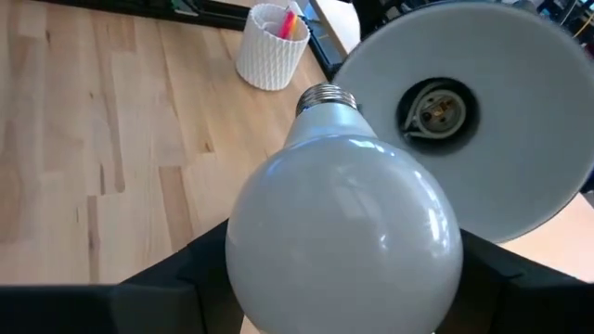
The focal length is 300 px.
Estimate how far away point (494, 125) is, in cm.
21.8
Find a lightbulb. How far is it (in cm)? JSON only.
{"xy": [345, 244], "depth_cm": 6.1}
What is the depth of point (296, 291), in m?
0.062
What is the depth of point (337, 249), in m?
0.061
